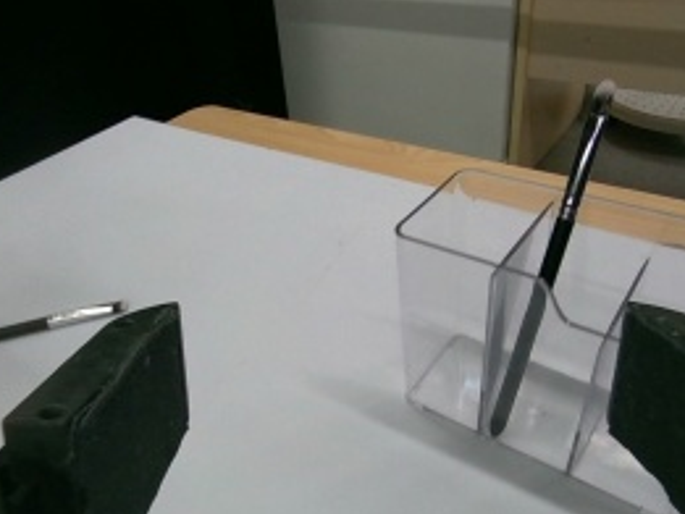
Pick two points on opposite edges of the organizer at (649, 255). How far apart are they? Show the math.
Physical span ≈ 11.2 cm
Edges: (507, 444), (618, 203)
Apparent span = √((618 - 507)² + (444 - 203)²) = 265 px
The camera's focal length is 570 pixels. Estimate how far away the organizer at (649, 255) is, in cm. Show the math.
Distance = focal length · physical span / apparent span = 570 · 11.2 / 265 = 24.1 cm
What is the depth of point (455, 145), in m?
1.621
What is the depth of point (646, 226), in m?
0.221
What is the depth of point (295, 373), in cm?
30.8
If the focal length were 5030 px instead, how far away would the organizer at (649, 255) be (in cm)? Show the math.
Distance = focal length · physical span / apparent span = 5030 · 11.2 / 265 = 212.6 cm
